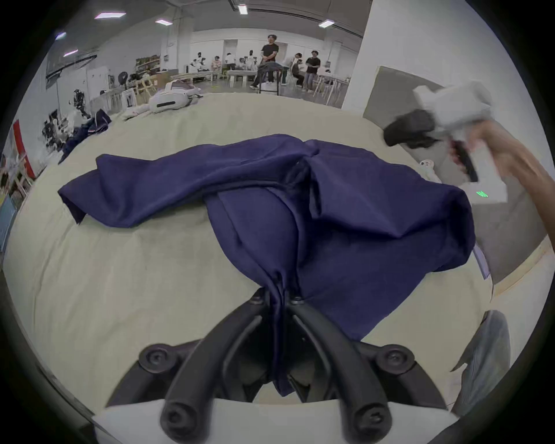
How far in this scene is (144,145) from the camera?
0.256 m

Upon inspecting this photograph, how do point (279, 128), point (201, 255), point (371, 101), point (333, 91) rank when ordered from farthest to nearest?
point (333, 91), point (371, 101), point (279, 128), point (201, 255)

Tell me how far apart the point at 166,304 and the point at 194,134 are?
1.083 ft

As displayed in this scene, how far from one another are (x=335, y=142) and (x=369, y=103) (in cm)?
74.8

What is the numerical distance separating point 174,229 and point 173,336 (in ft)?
0.364

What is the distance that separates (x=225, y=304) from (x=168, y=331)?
0.060 m

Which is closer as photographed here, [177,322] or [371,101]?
[177,322]

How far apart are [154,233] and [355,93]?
4.845 feet

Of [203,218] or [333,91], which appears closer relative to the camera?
[203,218]

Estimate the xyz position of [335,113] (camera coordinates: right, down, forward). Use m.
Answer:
(0.273, -0.521, 0.640)

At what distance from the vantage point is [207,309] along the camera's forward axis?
12.1 centimetres

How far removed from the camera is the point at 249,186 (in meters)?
0.172

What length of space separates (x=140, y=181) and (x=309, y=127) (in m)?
0.417

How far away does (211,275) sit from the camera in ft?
0.461

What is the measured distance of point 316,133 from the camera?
38.3cm

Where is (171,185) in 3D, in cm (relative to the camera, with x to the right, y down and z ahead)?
(-12.5, -4.4, 16.5)

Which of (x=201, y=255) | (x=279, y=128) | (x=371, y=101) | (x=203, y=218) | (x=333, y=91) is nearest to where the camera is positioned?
(x=201, y=255)

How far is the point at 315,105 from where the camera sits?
0.677 m

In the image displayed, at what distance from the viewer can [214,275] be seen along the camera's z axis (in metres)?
0.141

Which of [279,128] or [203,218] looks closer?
[203,218]

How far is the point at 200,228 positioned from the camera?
166 millimetres

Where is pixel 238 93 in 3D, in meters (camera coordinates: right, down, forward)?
(-0.200, -0.660, 0.656)

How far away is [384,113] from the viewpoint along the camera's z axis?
2.059 feet
